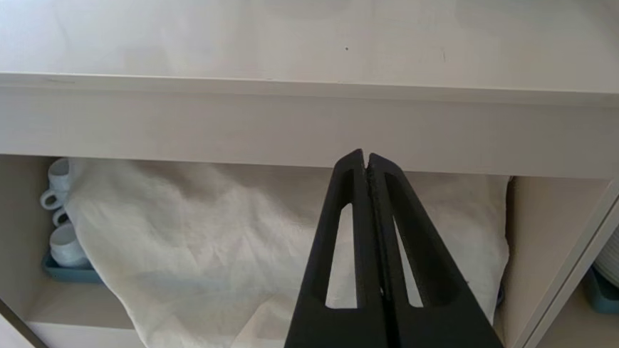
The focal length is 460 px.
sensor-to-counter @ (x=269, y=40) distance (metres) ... 0.44
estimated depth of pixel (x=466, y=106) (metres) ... 0.39
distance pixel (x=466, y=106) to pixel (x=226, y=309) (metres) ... 0.55
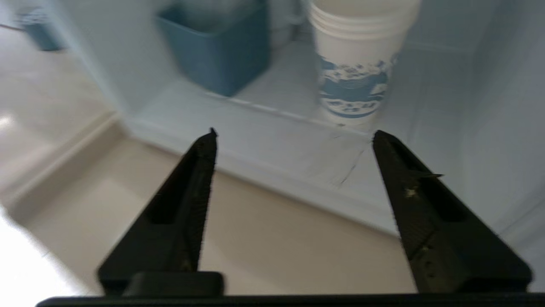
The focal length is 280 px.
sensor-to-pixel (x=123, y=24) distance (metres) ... 0.25
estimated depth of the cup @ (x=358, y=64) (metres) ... 0.19
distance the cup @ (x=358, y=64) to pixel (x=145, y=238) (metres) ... 0.17
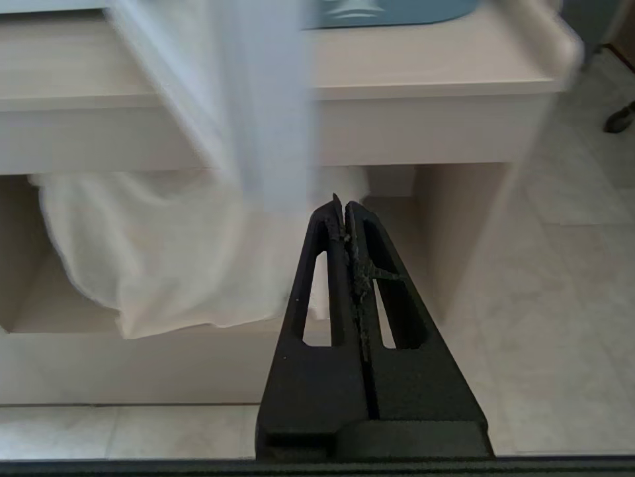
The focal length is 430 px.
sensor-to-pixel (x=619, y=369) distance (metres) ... 1.09
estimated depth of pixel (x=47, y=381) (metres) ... 0.94
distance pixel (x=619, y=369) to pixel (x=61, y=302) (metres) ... 1.31
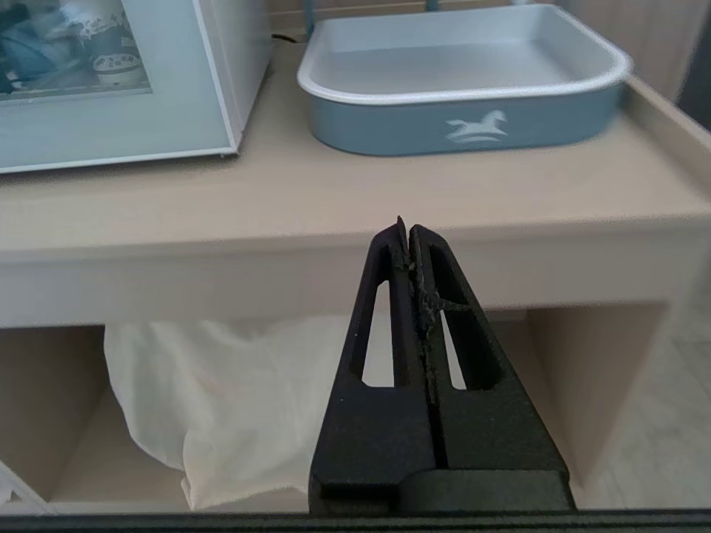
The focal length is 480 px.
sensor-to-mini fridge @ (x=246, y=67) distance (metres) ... 0.52
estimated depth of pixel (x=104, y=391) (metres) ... 0.88
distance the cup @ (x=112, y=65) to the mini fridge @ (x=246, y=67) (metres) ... 0.14
